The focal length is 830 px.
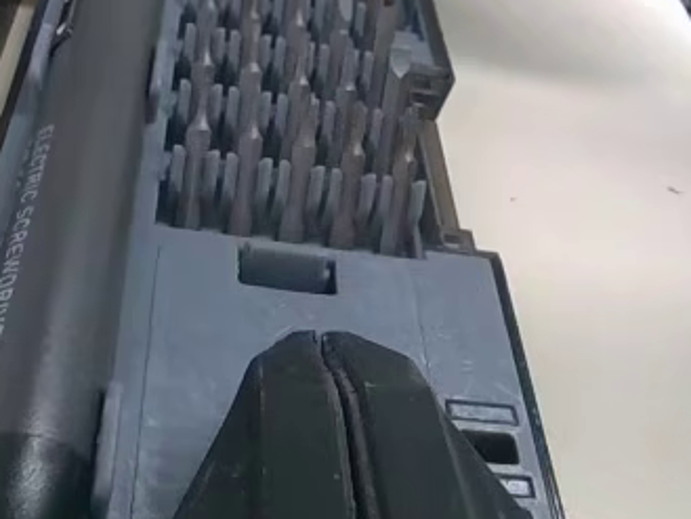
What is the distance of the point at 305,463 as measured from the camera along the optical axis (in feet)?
0.221

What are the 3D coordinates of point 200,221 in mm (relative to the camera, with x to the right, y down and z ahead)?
(-22, -6, 127)

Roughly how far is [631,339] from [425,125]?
52mm

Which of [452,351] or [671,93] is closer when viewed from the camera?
[452,351]

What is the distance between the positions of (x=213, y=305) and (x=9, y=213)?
0.100 ft

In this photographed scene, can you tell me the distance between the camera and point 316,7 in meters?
0.169

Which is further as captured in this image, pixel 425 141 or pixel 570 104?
pixel 570 104

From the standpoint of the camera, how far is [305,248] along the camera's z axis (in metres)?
0.123

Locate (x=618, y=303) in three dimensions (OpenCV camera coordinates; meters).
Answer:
(0.047, 0.008, 0.153)

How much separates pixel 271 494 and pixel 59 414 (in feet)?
0.112

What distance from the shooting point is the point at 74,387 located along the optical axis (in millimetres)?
90

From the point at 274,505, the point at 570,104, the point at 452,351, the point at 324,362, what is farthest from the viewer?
the point at 570,104

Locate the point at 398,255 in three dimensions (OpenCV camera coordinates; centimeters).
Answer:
(0.8, 0.0, 13.3)

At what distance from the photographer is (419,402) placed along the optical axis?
7.6 cm

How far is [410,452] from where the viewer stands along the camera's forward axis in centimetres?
6.9

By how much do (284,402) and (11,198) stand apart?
0.189 feet

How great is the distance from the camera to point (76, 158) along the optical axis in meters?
0.113

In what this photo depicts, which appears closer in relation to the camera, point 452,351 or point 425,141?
point 452,351

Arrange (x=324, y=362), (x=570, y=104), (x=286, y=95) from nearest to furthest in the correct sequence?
1. (x=324, y=362)
2. (x=286, y=95)
3. (x=570, y=104)

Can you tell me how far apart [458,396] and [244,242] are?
3.7 centimetres

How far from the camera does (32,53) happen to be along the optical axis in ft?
0.438

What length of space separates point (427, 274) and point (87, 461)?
60 mm

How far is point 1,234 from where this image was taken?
0.350 ft
